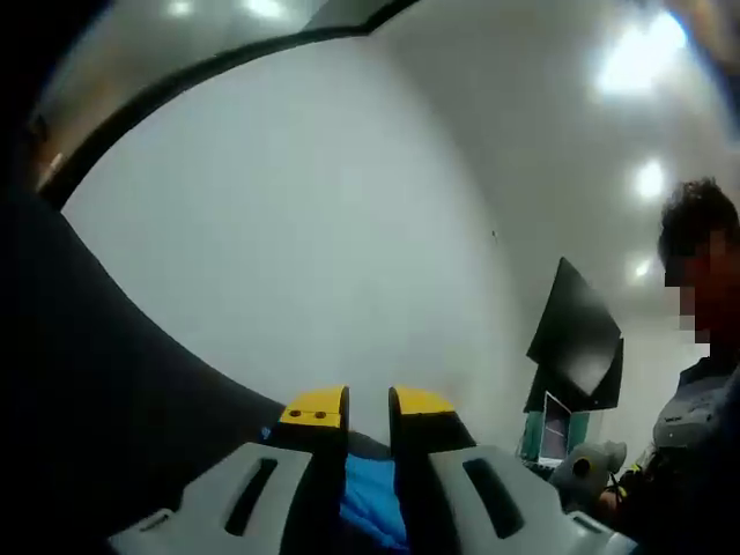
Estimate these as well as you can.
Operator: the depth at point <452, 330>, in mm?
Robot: 1221 millimetres
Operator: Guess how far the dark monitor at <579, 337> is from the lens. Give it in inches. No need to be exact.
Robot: 24 inches
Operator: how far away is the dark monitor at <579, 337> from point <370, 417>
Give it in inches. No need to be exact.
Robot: 33 inches
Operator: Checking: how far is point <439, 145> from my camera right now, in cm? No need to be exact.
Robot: 124 centimetres
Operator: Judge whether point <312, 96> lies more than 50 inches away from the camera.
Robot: no
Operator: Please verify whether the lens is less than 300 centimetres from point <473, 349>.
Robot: yes
